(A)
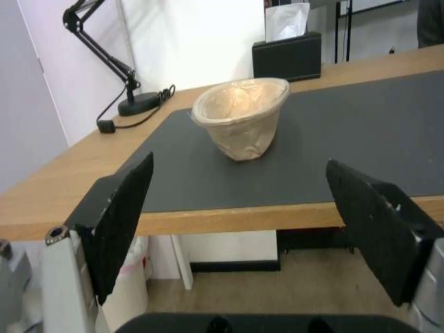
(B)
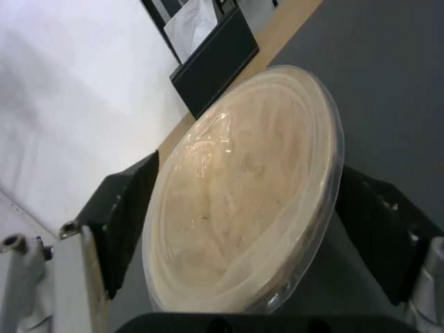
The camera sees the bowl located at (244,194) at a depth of 199mm.
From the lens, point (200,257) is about 158mm away.
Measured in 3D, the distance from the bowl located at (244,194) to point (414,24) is 209mm.
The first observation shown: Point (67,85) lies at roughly 946mm from the camera.
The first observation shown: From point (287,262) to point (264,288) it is 183mm.
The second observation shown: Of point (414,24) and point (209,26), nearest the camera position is point (414,24).
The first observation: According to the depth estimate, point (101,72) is 904mm from the camera.
